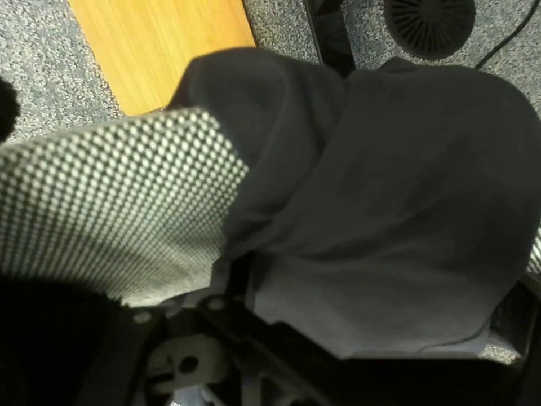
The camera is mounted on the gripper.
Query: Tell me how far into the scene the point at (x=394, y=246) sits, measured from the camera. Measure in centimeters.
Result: 12.5 cm.
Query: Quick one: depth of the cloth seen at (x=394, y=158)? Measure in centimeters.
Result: Its depth is about 11.3 cm.
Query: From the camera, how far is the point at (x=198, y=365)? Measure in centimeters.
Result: It's roughly 11.4 cm from the lens.
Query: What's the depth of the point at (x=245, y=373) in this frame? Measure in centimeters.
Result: About 9.4 cm.
